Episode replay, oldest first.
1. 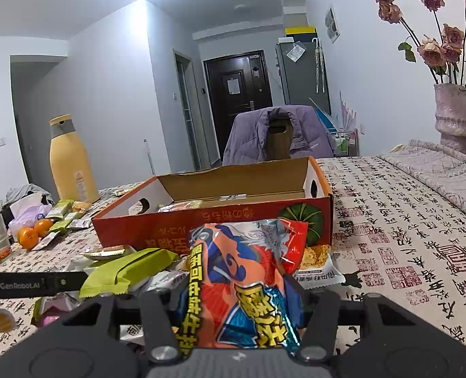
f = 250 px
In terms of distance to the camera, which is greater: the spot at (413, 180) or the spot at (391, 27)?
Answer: the spot at (391, 27)
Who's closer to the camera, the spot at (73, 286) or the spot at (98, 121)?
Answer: the spot at (73, 286)
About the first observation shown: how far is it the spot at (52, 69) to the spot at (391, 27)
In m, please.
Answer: 4.06 m
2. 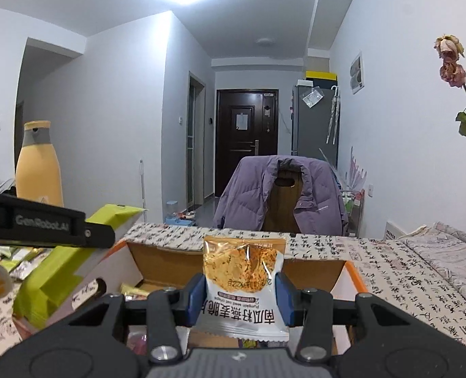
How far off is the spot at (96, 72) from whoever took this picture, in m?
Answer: 2.70 m
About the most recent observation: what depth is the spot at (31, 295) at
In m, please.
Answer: 0.11 m
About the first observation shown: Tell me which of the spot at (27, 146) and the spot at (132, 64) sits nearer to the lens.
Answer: the spot at (132, 64)
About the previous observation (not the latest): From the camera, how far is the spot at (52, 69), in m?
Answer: 2.76 m
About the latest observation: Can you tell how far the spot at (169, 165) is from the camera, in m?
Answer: 2.99 m
